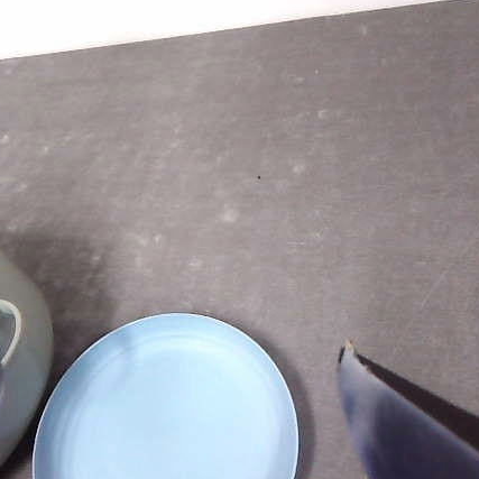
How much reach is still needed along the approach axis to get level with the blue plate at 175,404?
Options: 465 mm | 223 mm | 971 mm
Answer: 223 mm
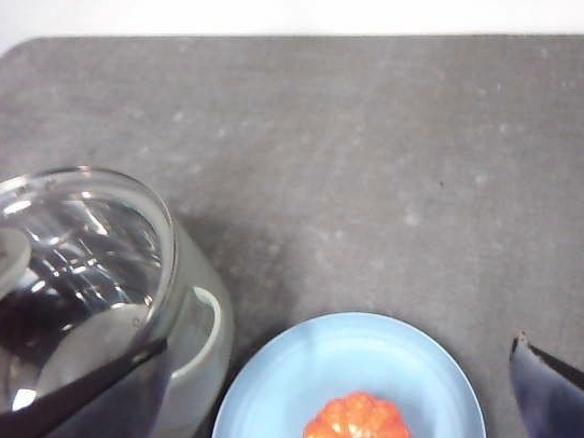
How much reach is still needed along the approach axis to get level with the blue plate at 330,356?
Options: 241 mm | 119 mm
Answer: 241 mm
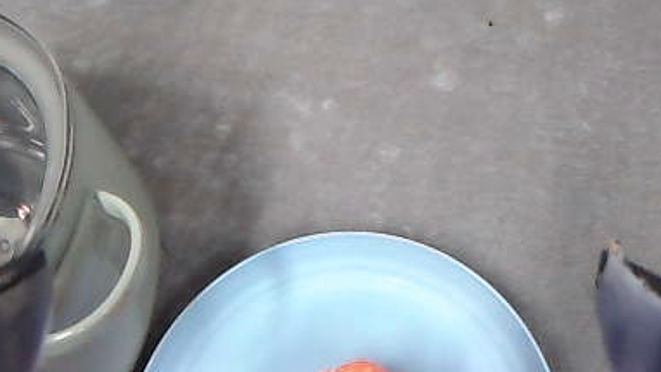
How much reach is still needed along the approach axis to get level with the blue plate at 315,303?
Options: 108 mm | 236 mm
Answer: 236 mm
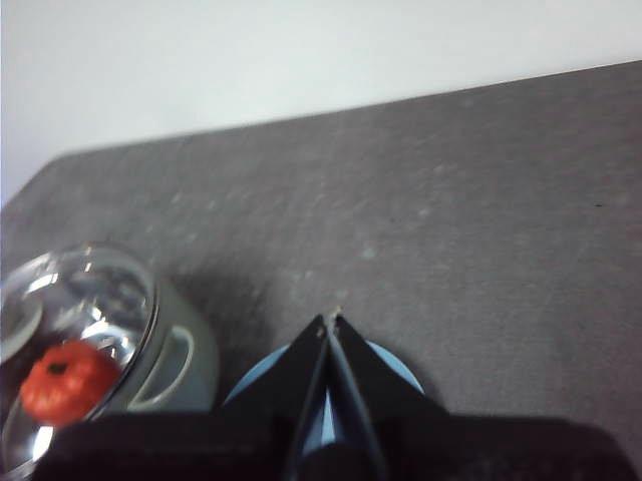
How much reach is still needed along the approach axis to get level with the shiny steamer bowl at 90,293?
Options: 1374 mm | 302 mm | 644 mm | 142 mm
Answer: 302 mm
